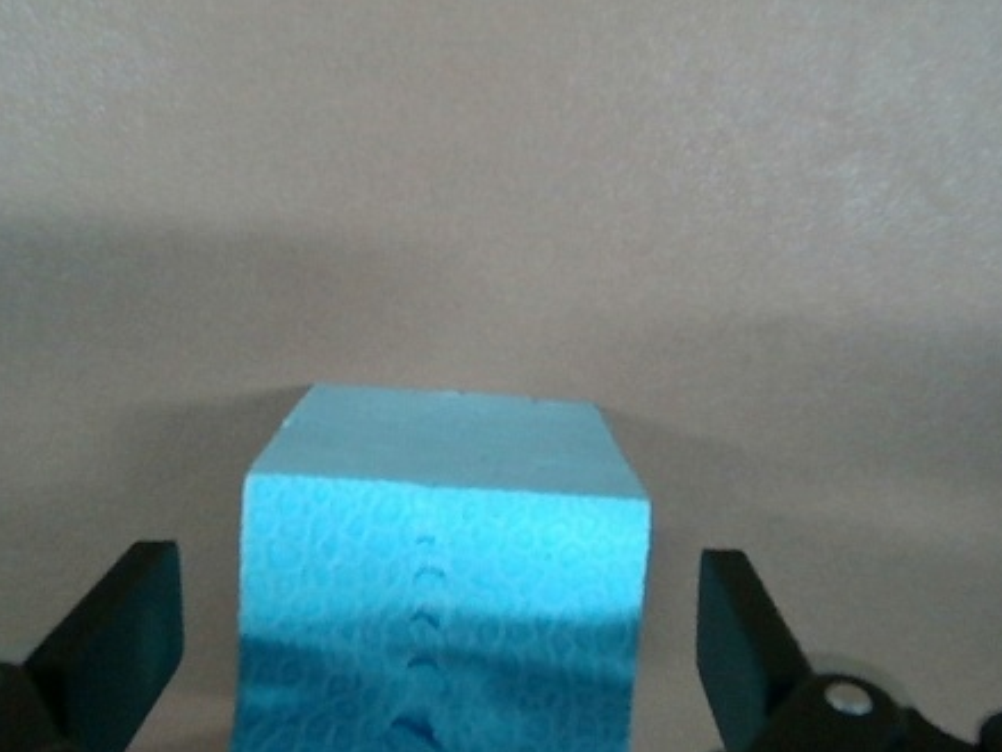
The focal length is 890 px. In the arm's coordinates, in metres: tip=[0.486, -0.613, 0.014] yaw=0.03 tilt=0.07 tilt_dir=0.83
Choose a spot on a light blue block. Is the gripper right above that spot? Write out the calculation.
Light blue block: pixel (447, 541)
Going straight down, the gripper lands at: (441, 594)
Gap right in the image ≈ 0.003 m
Gap up in the image ≈ 0.025 m
Image right, in the arm's axes = (cos(yaw), sin(yaw)) = (cos(0.03), sin(0.03)) = (1.000, 0.030)
Image up, in the arm's axes = (-sin(yaw), cos(yaw)) = (-0.030, 1.000)
Move = gap right × image right + gap up × image up = 0.003 × (1.000, 0.030) + 0.025 × (-0.030, 1.000) = (0.002, 0.025) m
Target = tip + move = (0.486, -0.613) + (0.002, 0.025) = (0.488, -0.588) m
Length of the move = √(0.002² + 0.025²) = 0.025 m
Lined up (within 0.02 m)? 0.025 ≥ 0.02, so no
